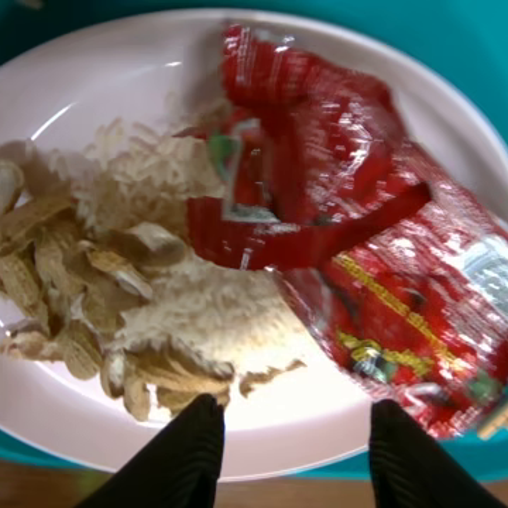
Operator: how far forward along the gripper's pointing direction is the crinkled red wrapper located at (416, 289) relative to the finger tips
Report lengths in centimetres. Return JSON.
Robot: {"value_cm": 3.3}
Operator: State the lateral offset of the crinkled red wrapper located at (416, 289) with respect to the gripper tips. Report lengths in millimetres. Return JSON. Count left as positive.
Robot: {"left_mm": -32}
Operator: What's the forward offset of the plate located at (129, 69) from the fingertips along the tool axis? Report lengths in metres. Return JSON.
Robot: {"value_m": 0.041}
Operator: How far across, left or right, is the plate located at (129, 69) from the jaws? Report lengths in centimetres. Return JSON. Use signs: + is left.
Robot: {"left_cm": 3.8}
